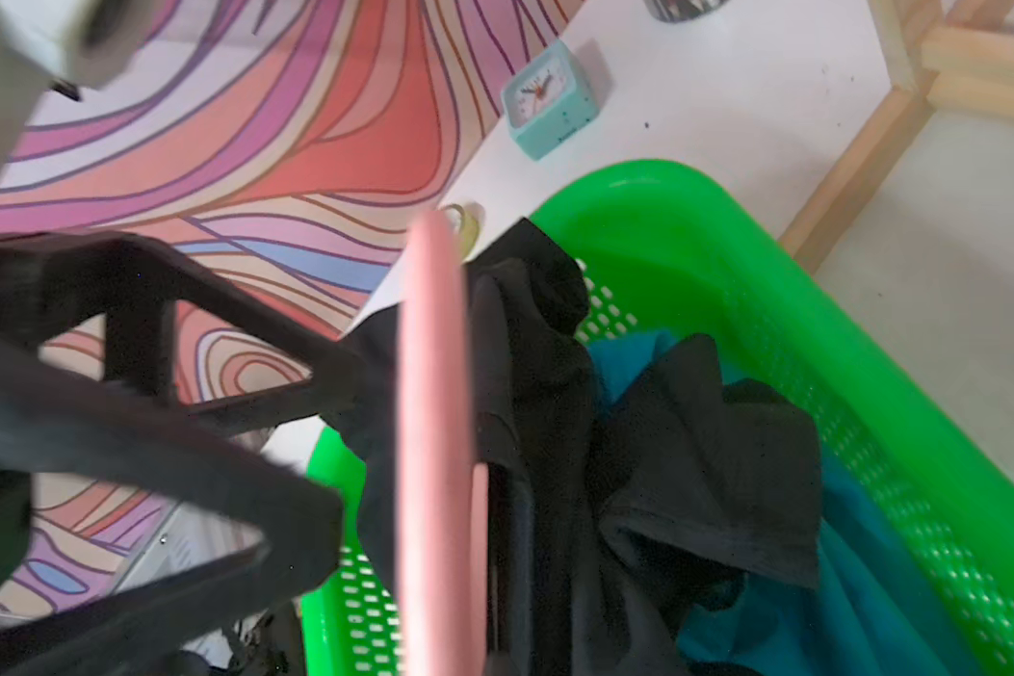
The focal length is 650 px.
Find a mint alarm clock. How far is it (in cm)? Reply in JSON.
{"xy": [548, 103], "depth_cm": 47.0}
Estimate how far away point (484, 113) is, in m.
0.61
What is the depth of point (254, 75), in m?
0.51
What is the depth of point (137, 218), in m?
0.51
